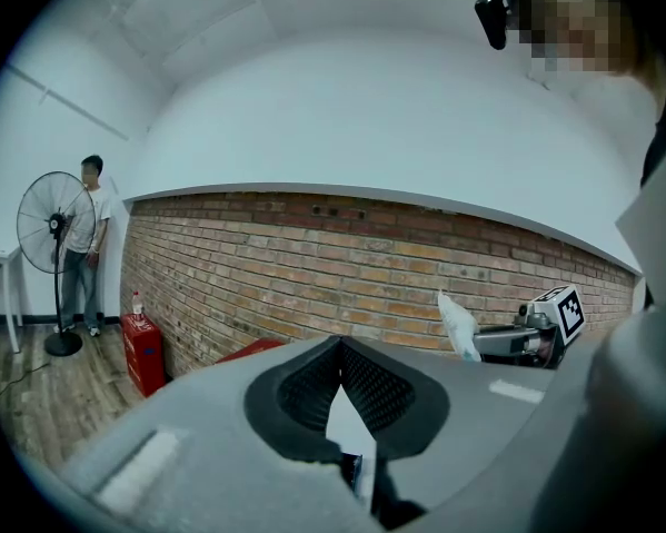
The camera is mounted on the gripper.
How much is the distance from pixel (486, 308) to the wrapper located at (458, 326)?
around 58.4 centimeters
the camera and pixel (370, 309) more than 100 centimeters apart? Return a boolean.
false
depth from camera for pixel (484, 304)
around 54.0 centimeters
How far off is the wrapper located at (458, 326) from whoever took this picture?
around 18.9 centimeters
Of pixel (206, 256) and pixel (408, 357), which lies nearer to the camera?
pixel (408, 357)
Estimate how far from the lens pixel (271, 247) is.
around 72.5 centimeters
